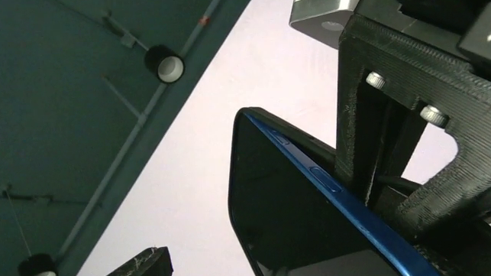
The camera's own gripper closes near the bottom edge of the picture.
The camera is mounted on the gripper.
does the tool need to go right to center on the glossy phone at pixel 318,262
yes
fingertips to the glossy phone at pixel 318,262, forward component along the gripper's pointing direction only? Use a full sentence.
Projected onto the approach axis, the distance from the fingertips to the glossy phone at pixel 318,262 comes to 1.5 cm.
